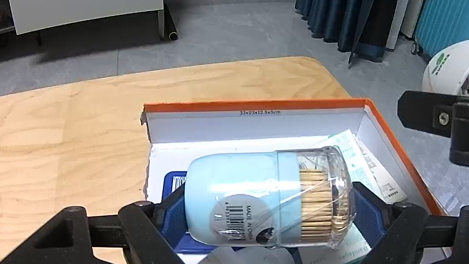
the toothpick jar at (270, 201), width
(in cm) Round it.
4 cm
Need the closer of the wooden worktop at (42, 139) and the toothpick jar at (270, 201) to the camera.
the toothpick jar
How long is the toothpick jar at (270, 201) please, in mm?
71 mm
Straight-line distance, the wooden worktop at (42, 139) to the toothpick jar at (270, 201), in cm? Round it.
28 cm
